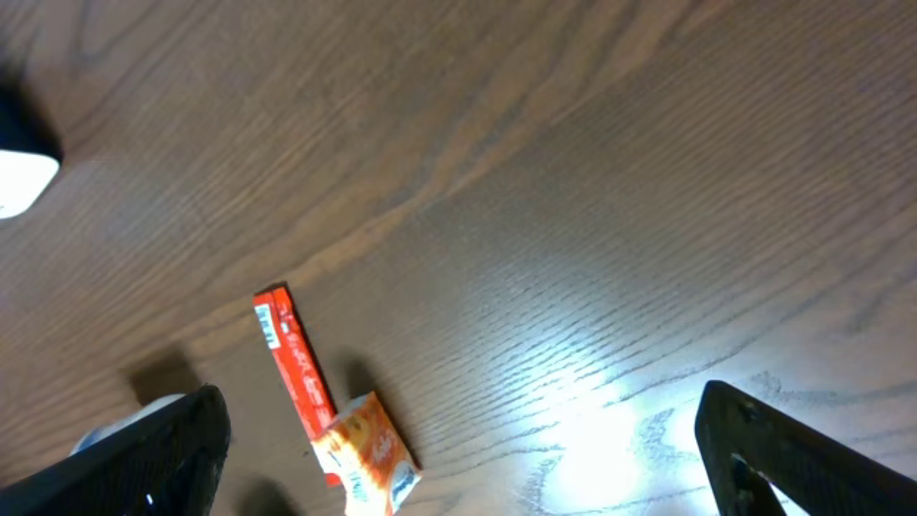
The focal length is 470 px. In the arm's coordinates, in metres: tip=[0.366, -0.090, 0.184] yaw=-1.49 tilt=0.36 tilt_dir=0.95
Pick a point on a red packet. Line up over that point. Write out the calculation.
Red packet: pixel (288, 343)
Where the gripper would land: (547, 253)
Error right in the image ≈ -0.181 m
Error up in the image ≈ -0.077 m
Image right, in the arm's axes = (cos(yaw), sin(yaw)) = (cos(-1.49), sin(-1.49)) = (0.081, -0.997)
Image up, in the arm's axes = (-sin(yaw), cos(yaw)) = (0.997, 0.081)
Move = error right × image right + error up × image up = -0.181 × (0.081, -0.997) + (-0.077) × (0.997, 0.081) = (-0.091, 0.174) m
Target = tip + move = (0.366, -0.090) + (-0.091, 0.174) = (0.275, 0.084) m
Length of the move = √((-0.091)² + 0.174²) = 0.196 m
Lined up already (within 0.02 m)? 0.196 ≥ 0.02, so no
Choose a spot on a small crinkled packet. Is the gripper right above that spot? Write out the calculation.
Small crinkled packet: pixel (361, 450)
Where the gripper would land: (547, 253)
Error right in the image ≈ -0.107 m
Error up in the image ≈ -0.128 m
Image right, in the arm's axes = (cos(yaw), sin(yaw)) = (cos(-1.49), sin(-1.49)) = (0.081, -0.997)
Image up, in the arm's axes = (-sin(yaw), cos(yaw)) = (0.997, 0.081)
Move = error right × image right + error up × image up = -0.107 × (0.081, -0.997) + (-0.128) × (0.997, 0.081) = (-0.136, 0.096) m
Target = tip + move = (0.366, -0.090) + (-0.136, 0.096) = (0.230, 0.006) m
Length of the move = √((-0.136)² + 0.096²) = 0.166 m
Lined up (within 0.02 m)? 0.166 ≥ 0.02, so no
